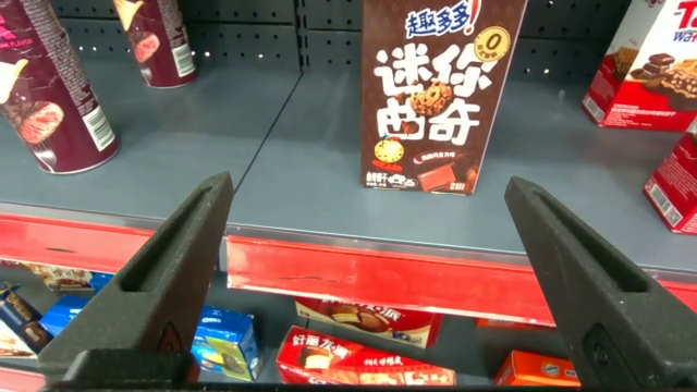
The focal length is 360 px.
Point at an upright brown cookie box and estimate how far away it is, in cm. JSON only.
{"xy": [441, 98], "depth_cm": 22.2}
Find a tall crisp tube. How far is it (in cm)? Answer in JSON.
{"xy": [49, 98], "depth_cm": 26.4}
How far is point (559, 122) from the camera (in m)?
0.353
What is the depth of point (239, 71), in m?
0.453
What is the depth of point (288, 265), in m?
0.248
